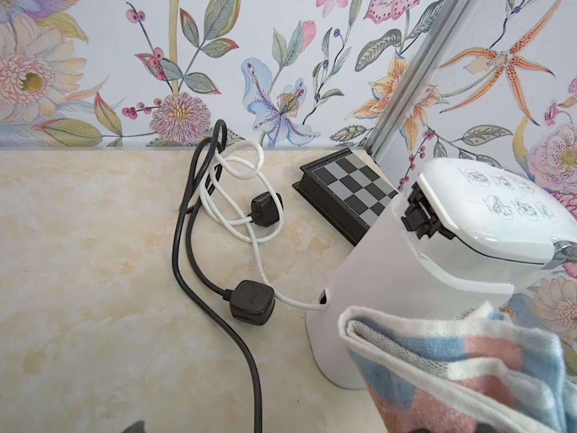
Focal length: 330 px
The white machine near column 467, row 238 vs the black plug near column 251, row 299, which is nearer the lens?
white machine

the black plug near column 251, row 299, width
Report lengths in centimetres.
4.9

